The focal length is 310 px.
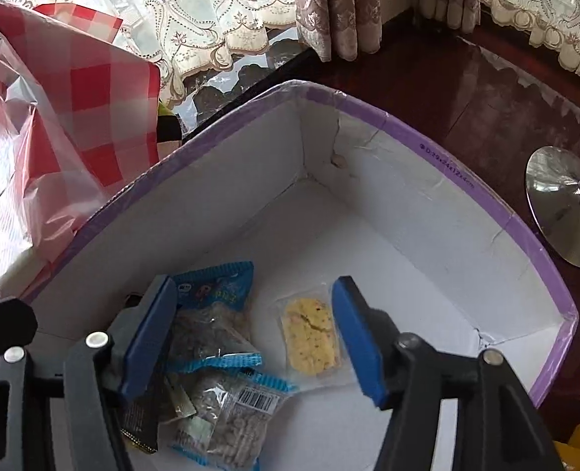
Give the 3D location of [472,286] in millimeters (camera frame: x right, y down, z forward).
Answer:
(133, 40, 192)

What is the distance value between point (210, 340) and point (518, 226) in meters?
0.219

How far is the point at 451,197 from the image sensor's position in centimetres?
16.5

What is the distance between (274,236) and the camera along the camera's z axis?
27.2 cm

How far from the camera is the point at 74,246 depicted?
16.7cm

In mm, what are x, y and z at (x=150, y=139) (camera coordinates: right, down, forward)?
(-204, -140, 400)

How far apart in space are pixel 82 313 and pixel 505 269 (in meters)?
0.315

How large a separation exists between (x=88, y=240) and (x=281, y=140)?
16.2 centimetres

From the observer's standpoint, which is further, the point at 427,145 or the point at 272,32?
the point at 272,32

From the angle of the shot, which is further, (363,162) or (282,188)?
(282,188)

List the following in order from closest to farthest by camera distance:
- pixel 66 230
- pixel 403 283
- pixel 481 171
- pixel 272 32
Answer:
pixel 66 230, pixel 403 283, pixel 481 171, pixel 272 32

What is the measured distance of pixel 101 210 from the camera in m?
0.172

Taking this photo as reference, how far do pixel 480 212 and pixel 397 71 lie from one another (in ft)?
3.751

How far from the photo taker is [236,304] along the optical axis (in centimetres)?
23.8

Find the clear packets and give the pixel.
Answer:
(230, 419)

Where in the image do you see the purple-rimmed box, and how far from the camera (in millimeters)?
(498,220), 142 millimeters

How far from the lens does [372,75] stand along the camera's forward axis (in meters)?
1.039

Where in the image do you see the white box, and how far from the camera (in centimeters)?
[424, 210], 19.5 centimeters

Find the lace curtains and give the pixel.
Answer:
(200, 7)

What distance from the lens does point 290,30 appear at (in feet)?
3.219

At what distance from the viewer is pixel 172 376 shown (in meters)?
0.214
